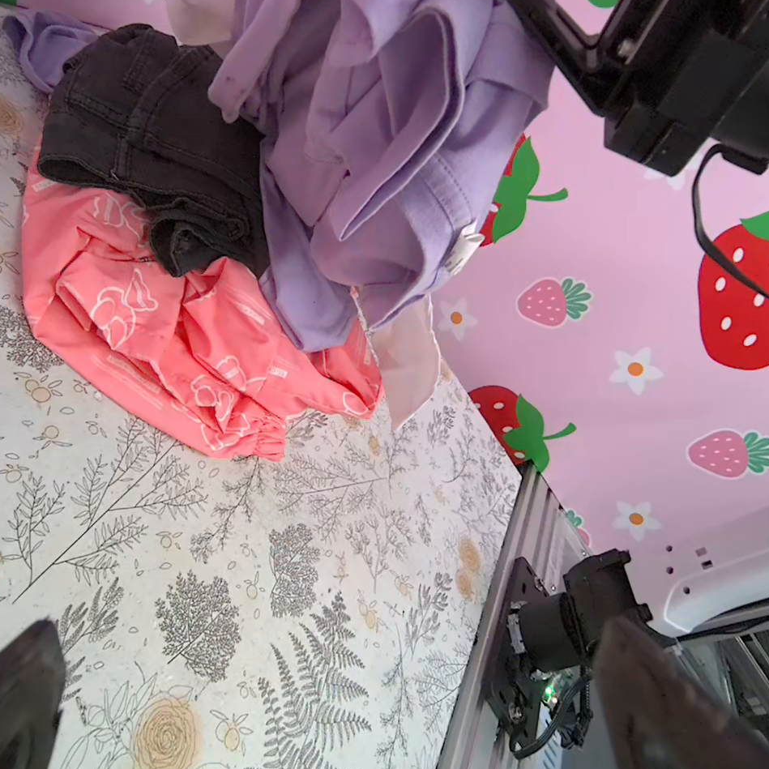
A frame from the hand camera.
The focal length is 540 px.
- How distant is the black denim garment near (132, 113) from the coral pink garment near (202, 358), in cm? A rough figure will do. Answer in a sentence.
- From the coral pink garment near (202, 358) to the black denim garment near (132, 113) it is 17 cm.
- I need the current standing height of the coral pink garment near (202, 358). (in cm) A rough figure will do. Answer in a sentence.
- As it sits, the coral pink garment near (202, 358) is 8 cm tall.
